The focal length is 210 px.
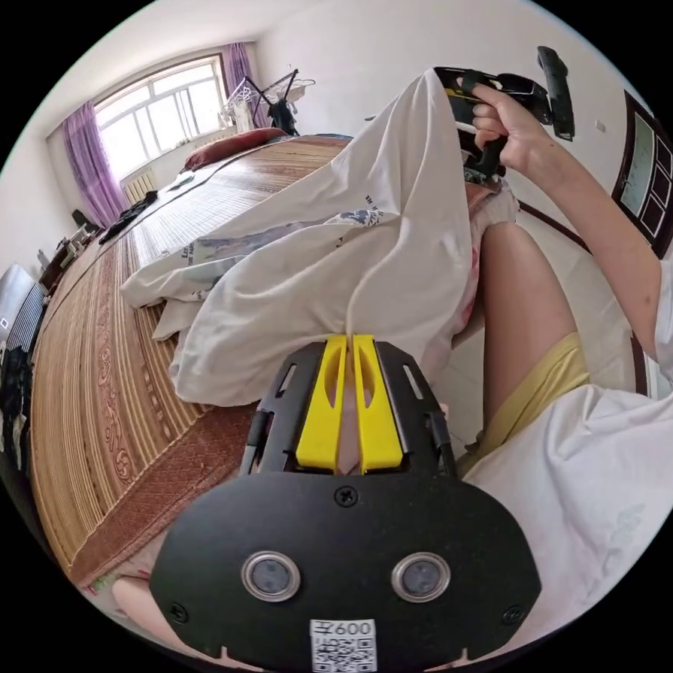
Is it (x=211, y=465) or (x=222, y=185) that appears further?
(x=222, y=185)

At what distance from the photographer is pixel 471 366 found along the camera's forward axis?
2.753ft

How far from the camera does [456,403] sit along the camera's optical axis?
76.4 cm

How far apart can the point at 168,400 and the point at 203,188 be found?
2.934 feet

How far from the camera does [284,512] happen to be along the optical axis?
42 millimetres

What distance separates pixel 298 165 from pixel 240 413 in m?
0.74

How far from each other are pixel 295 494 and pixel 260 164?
3.274 feet

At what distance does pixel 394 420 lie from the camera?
7.5 centimetres

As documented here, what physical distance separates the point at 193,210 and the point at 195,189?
32.7 cm

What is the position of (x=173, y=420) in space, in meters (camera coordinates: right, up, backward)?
(-0.179, -0.092, -0.182)

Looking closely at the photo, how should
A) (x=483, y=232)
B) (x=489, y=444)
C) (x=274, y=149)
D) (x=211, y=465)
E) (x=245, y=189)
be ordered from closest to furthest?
(x=211, y=465), (x=489, y=444), (x=483, y=232), (x=245, y=189), (x=274, y=149)

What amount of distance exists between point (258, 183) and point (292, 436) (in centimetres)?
72.4

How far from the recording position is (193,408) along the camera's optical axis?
0.19 metres

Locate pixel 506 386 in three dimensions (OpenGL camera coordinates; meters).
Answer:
(0.241, -0.072, -0.238)

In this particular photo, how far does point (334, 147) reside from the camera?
0.73m

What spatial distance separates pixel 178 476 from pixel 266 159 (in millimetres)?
1056

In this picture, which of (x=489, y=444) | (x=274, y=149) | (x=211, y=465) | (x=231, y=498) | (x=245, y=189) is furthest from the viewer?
(x=274, y=149)

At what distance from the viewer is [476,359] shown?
2.799 ft

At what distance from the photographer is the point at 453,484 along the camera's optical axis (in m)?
0.05

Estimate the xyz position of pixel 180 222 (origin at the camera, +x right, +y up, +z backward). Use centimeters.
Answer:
(-47.6, 33.9, -48.7)

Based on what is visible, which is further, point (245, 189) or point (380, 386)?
point (245, 189)

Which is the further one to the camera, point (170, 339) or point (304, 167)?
point (304, 167)

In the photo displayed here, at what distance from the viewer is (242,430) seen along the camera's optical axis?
0.18m
